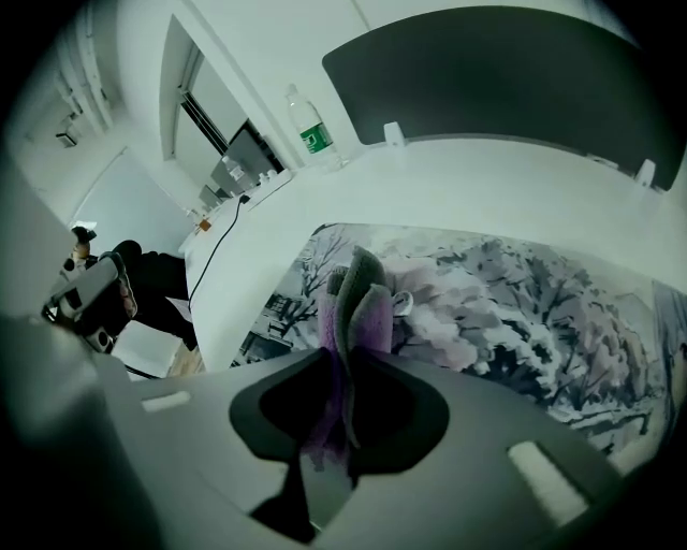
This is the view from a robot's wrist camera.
Of the pair the point at (x=321, y=290) and the point at (x=360, y=186), the one farther out is the point at (x=360, y=186).
Looking through the camera, the point at (x=287, y=192) is about 44.4 cm away.
The scene depth at the point at (x=437, y=275) is 13.0 cm.
